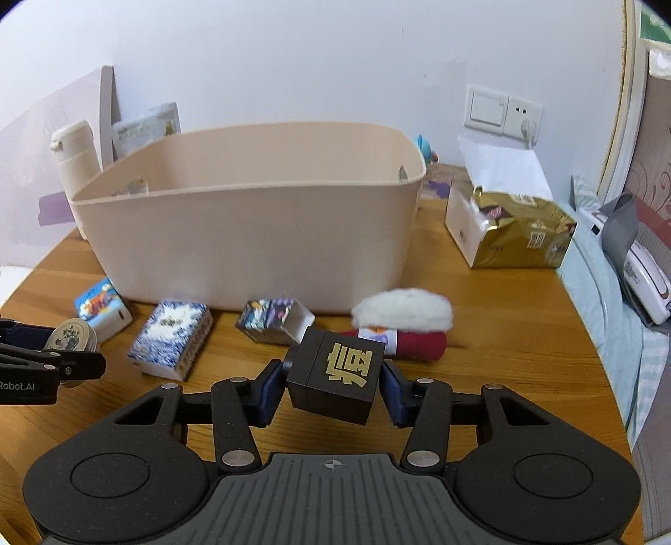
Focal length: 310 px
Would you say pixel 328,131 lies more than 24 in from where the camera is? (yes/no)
no
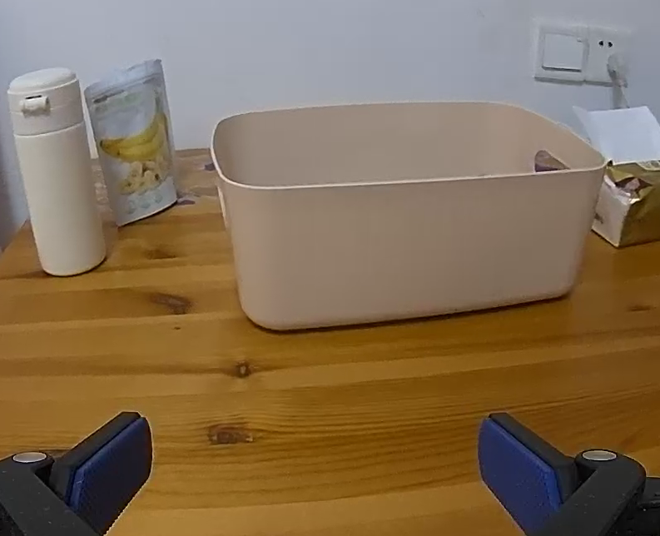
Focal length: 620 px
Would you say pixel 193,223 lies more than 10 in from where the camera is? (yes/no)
yes
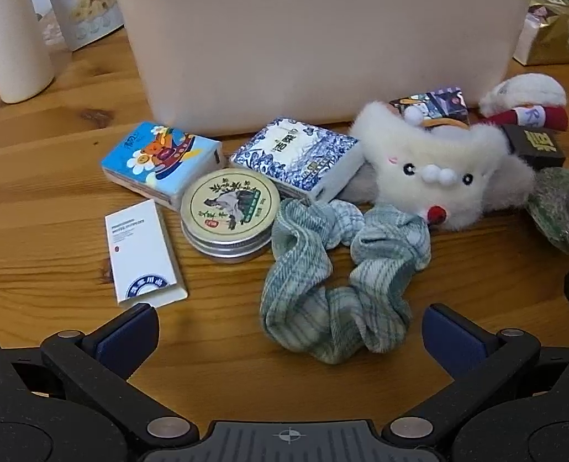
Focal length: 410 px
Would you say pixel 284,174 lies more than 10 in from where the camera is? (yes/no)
no
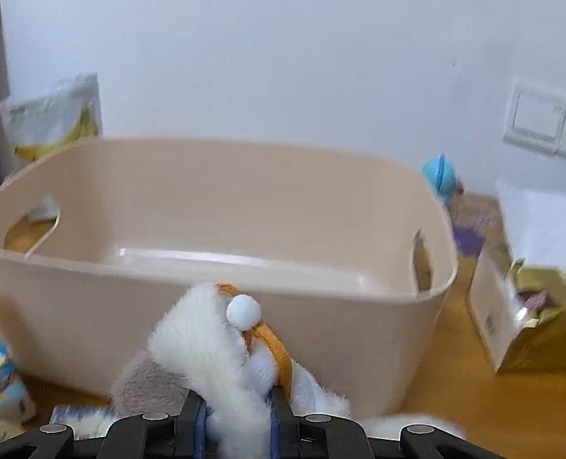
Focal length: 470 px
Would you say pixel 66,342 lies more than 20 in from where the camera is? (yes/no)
no
